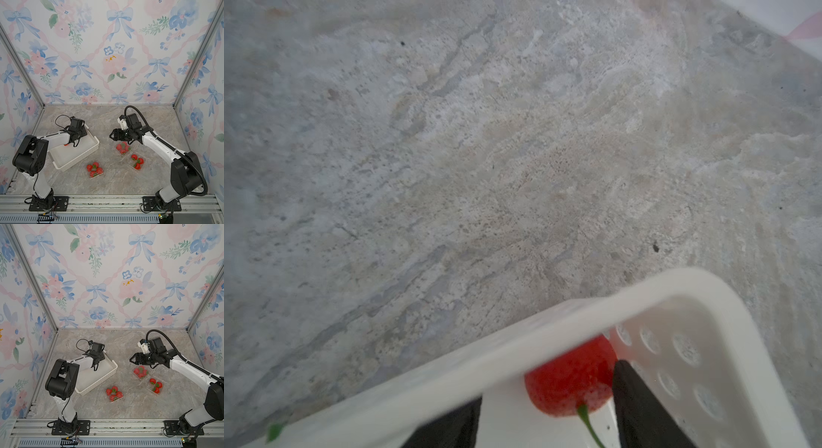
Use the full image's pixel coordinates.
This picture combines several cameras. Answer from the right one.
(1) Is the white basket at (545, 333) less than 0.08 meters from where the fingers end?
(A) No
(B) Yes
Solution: (B)
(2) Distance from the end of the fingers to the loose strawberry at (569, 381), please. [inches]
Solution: 0.4 inches
